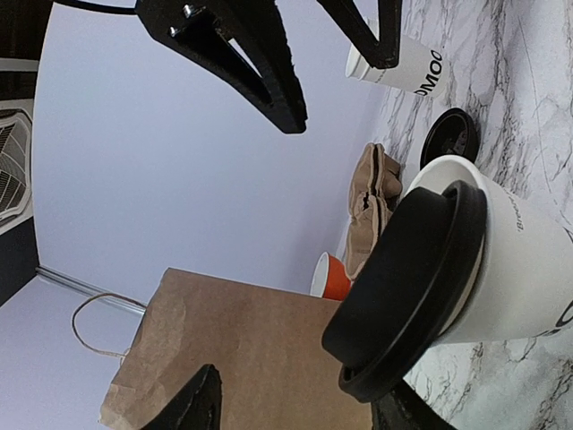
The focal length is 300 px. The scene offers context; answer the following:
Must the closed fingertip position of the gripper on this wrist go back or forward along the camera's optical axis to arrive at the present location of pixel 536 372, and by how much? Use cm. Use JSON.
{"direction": "forward", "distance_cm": 3.6}

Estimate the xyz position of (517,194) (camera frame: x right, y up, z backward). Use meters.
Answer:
(0.175, 0.020, -0.191)

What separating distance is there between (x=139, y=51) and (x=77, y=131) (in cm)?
28.9

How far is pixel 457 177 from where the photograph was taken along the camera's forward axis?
0.12 meters

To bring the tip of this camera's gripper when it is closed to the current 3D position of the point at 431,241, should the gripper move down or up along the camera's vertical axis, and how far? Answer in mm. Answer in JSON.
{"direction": "up", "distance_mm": 47}

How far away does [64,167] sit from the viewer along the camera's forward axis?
71.5 centimetres

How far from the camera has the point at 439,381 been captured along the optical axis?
224mm

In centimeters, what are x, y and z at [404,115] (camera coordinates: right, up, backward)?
(19.1, 18.1, -47.2)

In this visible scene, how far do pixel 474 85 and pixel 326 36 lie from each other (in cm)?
43.5

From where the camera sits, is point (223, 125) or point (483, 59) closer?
point (483, 59)

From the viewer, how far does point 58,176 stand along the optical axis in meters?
0.72

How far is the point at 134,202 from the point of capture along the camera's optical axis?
743 millimetres

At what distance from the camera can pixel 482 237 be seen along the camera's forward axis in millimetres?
79

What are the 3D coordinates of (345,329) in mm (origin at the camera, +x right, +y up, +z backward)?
(16, -33, -87)

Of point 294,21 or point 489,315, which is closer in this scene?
point 489,315

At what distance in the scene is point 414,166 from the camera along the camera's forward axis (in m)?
0.40

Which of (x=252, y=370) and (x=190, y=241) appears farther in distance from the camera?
(x=190, y=241)

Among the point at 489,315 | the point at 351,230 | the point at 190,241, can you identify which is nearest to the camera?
the point at 489,315

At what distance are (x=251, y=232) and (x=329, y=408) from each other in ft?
1.68

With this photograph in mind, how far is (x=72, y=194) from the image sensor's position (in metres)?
0.74

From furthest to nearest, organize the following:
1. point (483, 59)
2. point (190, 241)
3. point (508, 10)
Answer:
1. point (190, 241)
2. point (483, 59)
3. point (508, 10)

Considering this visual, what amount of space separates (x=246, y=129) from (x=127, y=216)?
1.360 ft

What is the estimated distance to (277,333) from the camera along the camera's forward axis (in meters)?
0.38

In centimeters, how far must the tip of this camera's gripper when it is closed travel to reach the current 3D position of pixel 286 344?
29.6

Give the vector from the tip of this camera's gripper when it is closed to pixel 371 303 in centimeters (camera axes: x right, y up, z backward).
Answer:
(2.2, 2.9, 0.9)

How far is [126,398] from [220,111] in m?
0.60

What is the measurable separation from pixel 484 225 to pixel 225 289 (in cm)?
38.5
